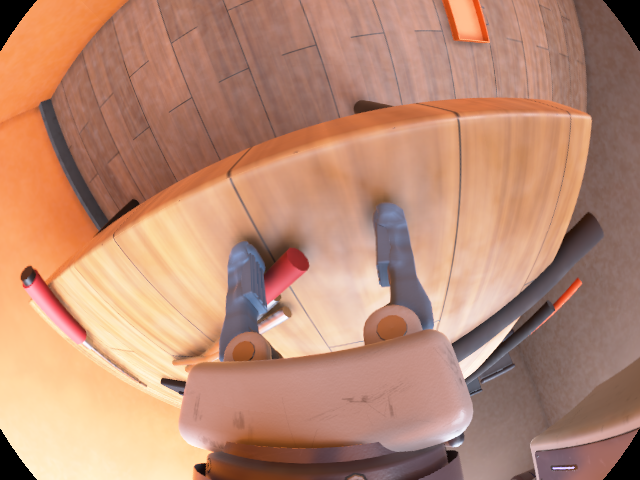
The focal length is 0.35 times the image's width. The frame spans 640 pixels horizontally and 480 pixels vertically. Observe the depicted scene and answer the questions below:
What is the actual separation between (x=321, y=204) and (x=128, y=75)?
108.3 centimetres

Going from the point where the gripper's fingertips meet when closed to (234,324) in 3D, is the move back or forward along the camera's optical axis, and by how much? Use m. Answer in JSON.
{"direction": "back", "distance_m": 0.042}

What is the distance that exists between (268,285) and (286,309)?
46 millimetres

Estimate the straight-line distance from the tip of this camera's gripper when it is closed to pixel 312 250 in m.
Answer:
0.013

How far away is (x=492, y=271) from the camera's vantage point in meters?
0.158

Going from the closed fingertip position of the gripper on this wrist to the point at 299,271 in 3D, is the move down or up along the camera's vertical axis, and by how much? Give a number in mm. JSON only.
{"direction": "down", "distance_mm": 18}

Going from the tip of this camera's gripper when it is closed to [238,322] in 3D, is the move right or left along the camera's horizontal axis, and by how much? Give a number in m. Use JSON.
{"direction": "left", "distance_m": 0.030}

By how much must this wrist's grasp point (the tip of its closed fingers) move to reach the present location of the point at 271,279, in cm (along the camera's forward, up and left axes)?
(0.1, -2.3, 2.5)

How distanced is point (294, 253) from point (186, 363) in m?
0.245

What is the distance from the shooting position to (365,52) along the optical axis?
0.558 m

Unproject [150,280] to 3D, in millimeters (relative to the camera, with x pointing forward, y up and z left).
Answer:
(149, -34, 143)

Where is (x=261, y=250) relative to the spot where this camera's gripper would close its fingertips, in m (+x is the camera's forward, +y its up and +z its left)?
(0.009, -0.007, 0.033)

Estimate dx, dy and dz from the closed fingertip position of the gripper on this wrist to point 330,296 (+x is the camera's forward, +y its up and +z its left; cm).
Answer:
(3.9, -4.3, -1.1)

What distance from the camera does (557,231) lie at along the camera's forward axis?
13.4cm

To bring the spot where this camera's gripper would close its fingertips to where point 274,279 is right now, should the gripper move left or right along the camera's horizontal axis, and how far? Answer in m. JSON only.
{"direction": "left", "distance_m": 0.023}

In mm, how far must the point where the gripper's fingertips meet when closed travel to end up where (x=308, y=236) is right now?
6

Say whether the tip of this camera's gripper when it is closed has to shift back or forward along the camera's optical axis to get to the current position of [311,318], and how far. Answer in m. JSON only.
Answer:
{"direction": "forward", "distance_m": 0.056}

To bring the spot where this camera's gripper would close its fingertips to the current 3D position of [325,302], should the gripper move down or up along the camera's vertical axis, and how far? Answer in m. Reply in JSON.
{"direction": "down", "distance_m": 0.048}

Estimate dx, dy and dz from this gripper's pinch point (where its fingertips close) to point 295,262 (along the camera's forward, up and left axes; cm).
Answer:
(-0.5, -1.3, 1.0)

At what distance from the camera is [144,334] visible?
215 mm
